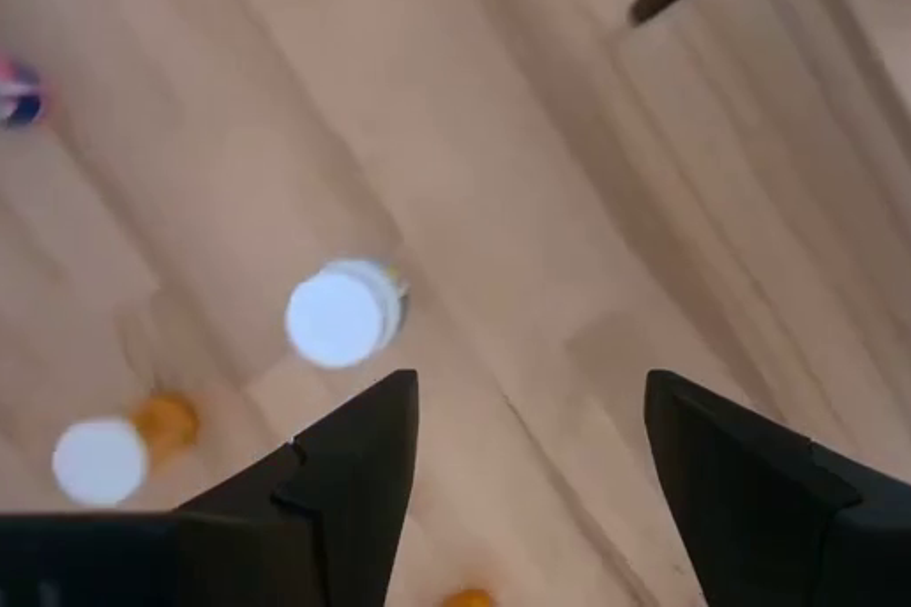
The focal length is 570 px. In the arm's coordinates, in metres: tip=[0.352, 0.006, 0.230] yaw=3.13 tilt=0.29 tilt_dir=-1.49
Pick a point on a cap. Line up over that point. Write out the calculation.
Cap: pixel (103, 449)
Going straight down, the gripper lands at: (512, 296)
Gap right in the picture ≈ -0.208 m
Gap up in the picture ≈ -0.073 m
Picture right, in the arm's axes = (cos(yaw), sin(yaw)) = (cos(3.13), sin(3.13)) = (-1.000, 0.012)
Picture up, in the arm's axes = (-sin(yaw), cos(yaw)) = (-0.012, -1.000)
Move = gap right × picture right + gap up × picture up = -0.208 × (-1.000, 0.012) + (-0.073) × (-0.012, -1.000) = (0.209, 0.071) m
New position = tip + move = (0.352, 0.006) + (0.209, 0.071) = (0.561, 0.077) m
Length of the move = √(0.209² + 0.071²) = 0.221 m
Lined up before moving (within 0.02 m)? 0.221 ≥ 0.02, so no
